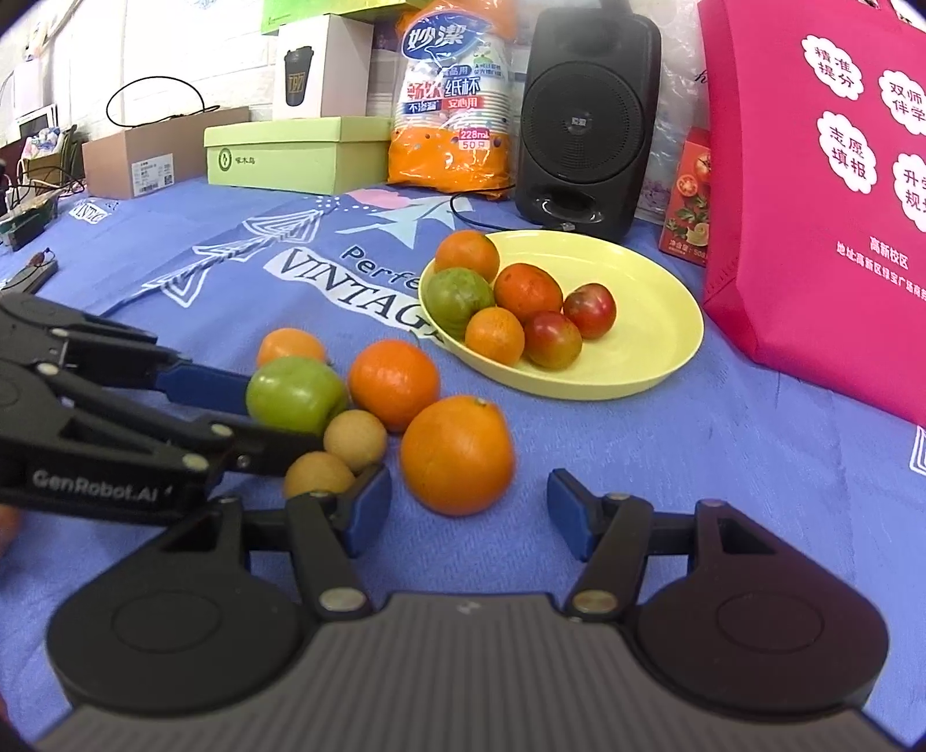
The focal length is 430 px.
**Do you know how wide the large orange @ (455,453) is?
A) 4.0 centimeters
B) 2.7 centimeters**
A

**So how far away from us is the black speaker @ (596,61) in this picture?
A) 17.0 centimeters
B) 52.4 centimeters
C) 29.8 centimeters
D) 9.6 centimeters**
C

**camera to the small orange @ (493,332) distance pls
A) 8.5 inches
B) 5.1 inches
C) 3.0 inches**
A

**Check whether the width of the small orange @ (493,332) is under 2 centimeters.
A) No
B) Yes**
A

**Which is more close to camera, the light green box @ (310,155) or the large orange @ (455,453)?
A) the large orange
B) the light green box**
A

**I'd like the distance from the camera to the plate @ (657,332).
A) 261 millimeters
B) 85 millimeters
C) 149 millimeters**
A

